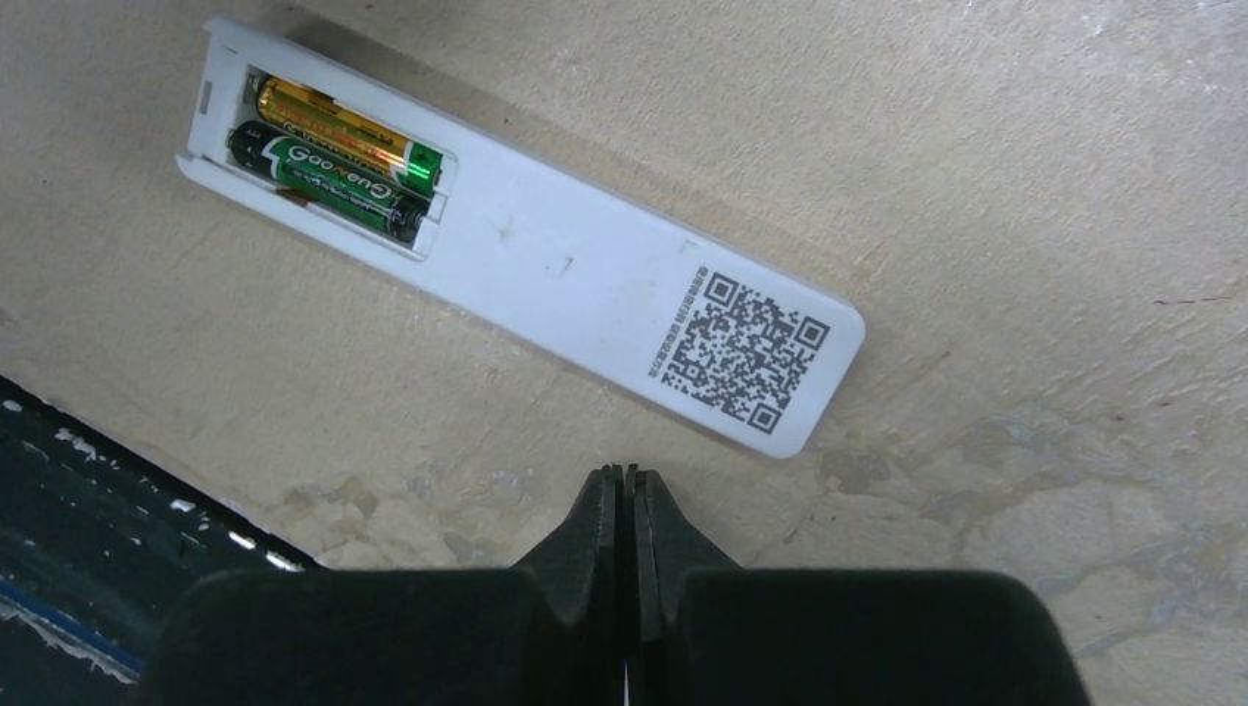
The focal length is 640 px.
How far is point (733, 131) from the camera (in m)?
0.138
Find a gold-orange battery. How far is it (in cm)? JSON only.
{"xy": [292, 106], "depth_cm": 13.3}
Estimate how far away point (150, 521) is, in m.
0.188
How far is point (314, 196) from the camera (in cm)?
13.9
